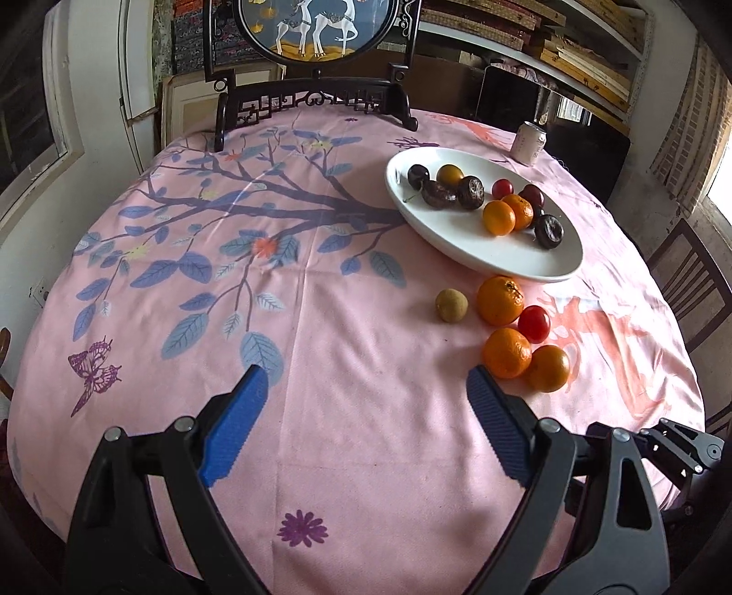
I'd like to know which is nearer the camera: the red tomato at (534,324) or the drink can at (530,144).
Options: the drink can | the red tomato
the red tomato
Camera-to-surface at (183,99) range?
Options: 88.9 cm | 136.0 cm
88.9 cm
What distance separates the small brown fruit at (451,305) from the camera?
Options: 20.3 cm | 6.9 cm | 34.8 cm | 11.9 cm
20.3 cm
distance camera the surface at (470,141)
Options: 11.5 cm | 51.1 cm | 24.2 cm | 5.5 cm
51.1 cm
What's the z-distance of the dark carved screen stand at (314,99) from the camera?
Options: 85.0 cm | 44.8 cm
44.8 cm
How far off is the surface at (180,271) from whoever took this picture?
Options: 12.0 cm | 21.3 cm | 6.8 cm | 37.8 cm
21.3 cm
